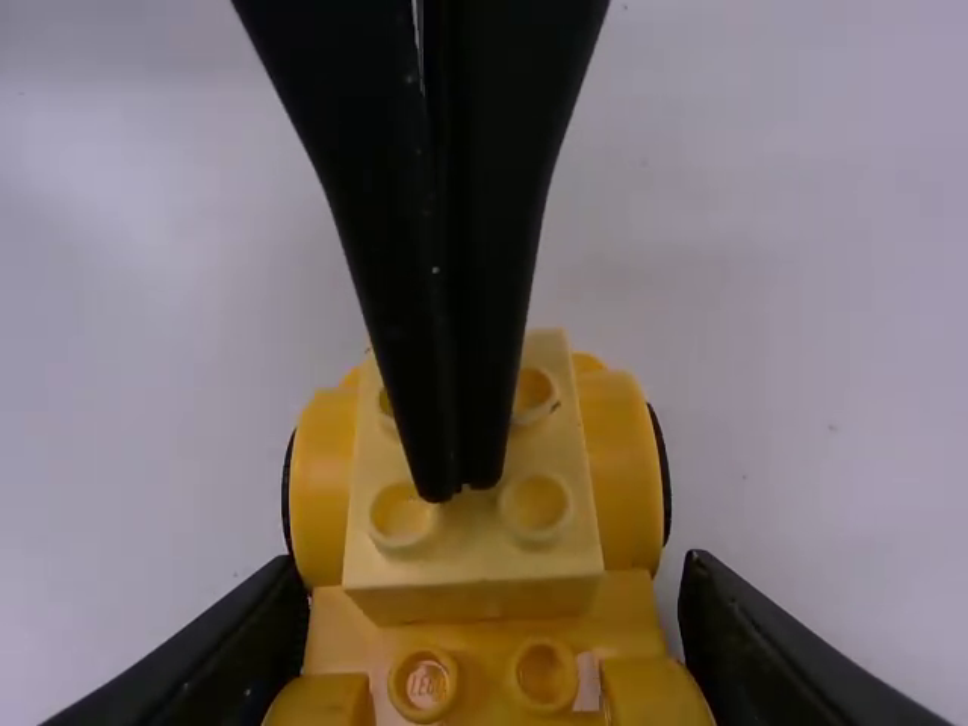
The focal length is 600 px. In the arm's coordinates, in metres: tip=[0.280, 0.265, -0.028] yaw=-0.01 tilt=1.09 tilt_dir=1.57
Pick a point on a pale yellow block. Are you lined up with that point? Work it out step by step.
Pale yellow block: at (468, 601)
Where the gripper would land if lowered vertically: (490, 587)
Offset right in the picture ≈ -0.002 m
Offset up in the picture ≈ -0.008 m
Picture right, in the arm's axes = (cos(yaw), sin(yaw)) = (cos(-0.01), sin(-0.01)) = (1.000, -0.010)
Picture up, in the arm's axes = (-sin(yaw), cos(yaw)) = (0.010, 1.000)
Move = offset right · picture right + offset up · picture up = -0.002 · (1.000, -0.010) + (-0.008) · (0.010, 1.000) = (-0.002, -0.008) m
Target = tip + move = (0.280, 0.265) + (-0.002, -0.008) = (0.278, 0.257) m
Distance to move = √((-0.002)² + (-0.008)²) = 0.008 m
Lined up (within 0.02 m)? 0.008 < 0.02, so yes
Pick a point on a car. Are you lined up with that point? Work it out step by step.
Car: at (628, 478)
Where the gripper would land if lowered vertically: (490, 587)
Offset right in the picture ≈ 0.020 m
Offset up in the picture ≈ 0.009 m
Picture right, in the arm's axes = (cos(yaw), sin(yaw)) = (cos(-0.01), sin(-0.01)) = (1.000, -0.010)
Picture up, in the arm's axes = (-sin(yaw), cos(yaw)) = (0.010, 1.000)
Move = offset right · picture right + offset up · picture up = 0.020 · (1.000, -0.010) + 0.009 · (0.010, 1.000) = (0.020, 0.009) m
Target = tip + move = (0.280, 0.265) + (0.020, 0.009) = (0.300, 0.274) m
Distance to move = √(0.020² + 0.009²) = 0.022 m
Lined up (within 0.02 m)? 0.022 ≥ 0.02, so no
